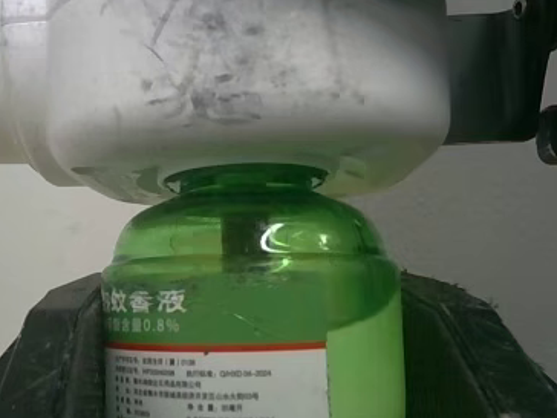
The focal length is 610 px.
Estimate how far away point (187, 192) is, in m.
0.081
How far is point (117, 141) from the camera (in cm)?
6.7
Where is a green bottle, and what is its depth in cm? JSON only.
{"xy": [251, 336], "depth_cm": 7.0}
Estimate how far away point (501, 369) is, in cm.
6.5
